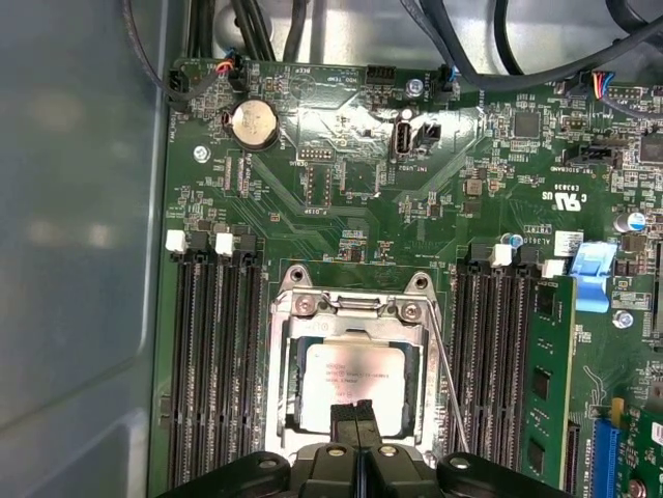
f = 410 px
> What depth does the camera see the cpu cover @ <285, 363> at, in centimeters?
~18.1 cm
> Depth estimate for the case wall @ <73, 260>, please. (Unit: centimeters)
~12.8 cm
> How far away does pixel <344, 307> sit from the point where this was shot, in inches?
~7.1 in
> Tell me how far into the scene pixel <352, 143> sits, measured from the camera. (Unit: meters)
~0.185 m
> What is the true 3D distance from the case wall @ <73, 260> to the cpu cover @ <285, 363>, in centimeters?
~9.3 cm
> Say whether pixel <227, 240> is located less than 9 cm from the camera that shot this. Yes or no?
no
